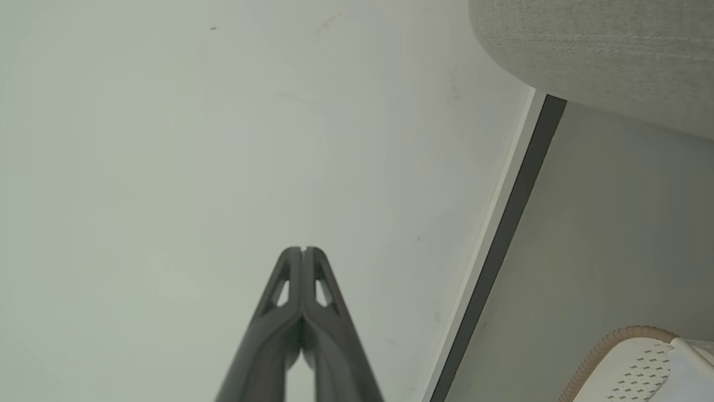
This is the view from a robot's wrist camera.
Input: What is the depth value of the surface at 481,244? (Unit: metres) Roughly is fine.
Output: 0.78 m
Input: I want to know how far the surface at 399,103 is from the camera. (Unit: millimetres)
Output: 637 mm
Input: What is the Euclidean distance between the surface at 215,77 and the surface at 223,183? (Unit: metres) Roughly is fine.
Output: 0.17 m
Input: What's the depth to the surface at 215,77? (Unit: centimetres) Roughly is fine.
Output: 56 cm
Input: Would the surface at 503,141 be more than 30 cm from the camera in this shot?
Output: yes
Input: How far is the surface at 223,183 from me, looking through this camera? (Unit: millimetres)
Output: 633 mm
